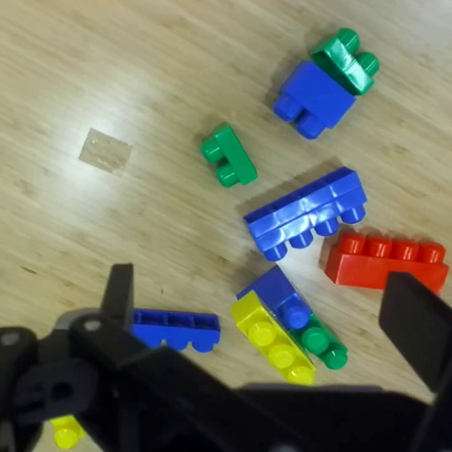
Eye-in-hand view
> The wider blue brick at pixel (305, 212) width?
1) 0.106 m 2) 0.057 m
2) 0.057 m
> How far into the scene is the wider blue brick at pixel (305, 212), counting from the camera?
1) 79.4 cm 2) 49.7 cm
2) 49.7 cm
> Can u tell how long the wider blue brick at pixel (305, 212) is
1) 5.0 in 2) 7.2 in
1) 5.0 in
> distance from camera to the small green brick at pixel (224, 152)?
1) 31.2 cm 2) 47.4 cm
2) 47.4 cm
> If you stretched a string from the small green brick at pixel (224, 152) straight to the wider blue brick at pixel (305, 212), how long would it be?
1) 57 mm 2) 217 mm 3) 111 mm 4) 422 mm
3) 111 mm
